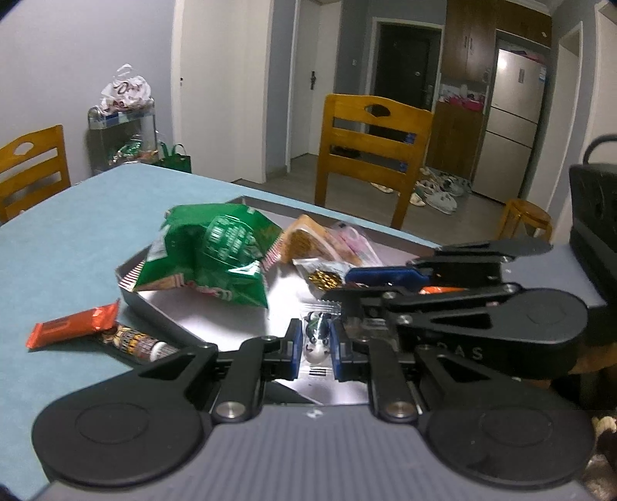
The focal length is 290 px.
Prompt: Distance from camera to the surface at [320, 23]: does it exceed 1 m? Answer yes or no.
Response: yes

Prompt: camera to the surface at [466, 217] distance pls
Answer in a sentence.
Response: The surface at [466, 217] sits about 2.31 m away.

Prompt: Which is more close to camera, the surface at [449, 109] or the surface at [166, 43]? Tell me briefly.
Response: The surface at [166, 43], by the look of it.

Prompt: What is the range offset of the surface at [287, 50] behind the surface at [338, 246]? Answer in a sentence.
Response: The surface at [287, 50] is 1.78 m farther back.

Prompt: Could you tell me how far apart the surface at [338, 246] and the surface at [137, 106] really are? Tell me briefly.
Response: Roughly 1.33 m in a straight line.

